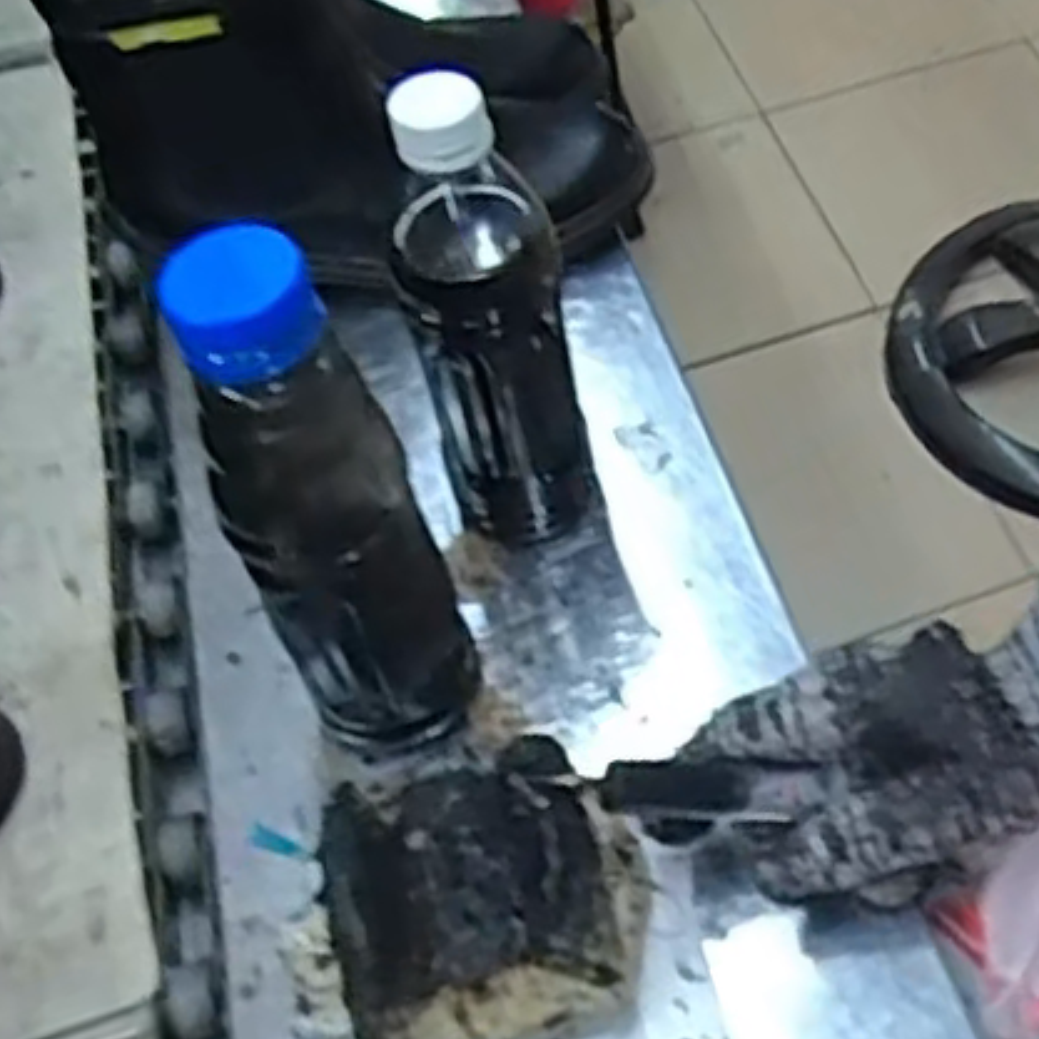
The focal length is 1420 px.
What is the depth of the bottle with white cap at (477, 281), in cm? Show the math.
Edge pixels: (429, 71), (547, 543)
True span ≈ 18.2 cm
Apparent span = √((547 - 429)² + (543 - 71)²) = 487 px
Depth = focal length · true span / apparent span = 1420 · 18.2 / 487 = 53.1 cm
